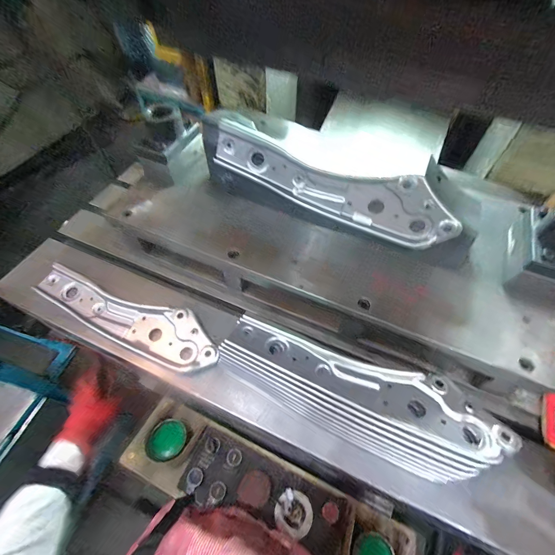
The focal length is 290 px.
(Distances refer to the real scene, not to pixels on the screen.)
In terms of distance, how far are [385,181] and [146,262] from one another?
55.1 centimetres

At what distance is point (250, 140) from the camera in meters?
0.52

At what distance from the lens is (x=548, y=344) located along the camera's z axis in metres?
0.46

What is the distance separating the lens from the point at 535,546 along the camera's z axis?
0.45 m

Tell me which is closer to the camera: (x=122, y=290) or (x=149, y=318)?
(x=149, y=318)

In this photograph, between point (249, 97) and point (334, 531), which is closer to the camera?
point (334, 531)

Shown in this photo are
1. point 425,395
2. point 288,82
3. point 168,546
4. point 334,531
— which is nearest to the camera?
point 168,546

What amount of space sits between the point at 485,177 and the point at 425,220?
1.708ft

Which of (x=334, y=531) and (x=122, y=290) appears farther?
(x=122, y=290)

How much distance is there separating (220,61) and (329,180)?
0.61 metres

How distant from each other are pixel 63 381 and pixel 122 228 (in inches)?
23.01

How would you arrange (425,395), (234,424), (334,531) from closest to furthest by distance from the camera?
1. (425,395)
2. (334,531)
3. (234,424)

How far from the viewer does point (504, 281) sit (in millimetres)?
513

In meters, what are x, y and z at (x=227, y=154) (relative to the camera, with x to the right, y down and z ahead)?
(-0.095, -0.232, 0.555)

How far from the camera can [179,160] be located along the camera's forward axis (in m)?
0.63

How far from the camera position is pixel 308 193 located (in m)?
0.54

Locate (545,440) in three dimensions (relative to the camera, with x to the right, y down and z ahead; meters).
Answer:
(0.445, 0.270, 0.488)

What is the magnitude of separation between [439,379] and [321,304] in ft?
0.81

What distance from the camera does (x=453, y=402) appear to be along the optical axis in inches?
17.43

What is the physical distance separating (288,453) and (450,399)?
36.3 cm

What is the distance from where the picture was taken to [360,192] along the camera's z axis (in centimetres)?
49.8

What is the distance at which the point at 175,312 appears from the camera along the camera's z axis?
23.17 inches

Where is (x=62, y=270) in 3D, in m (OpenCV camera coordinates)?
(-0.496, -0.016, 0.680)
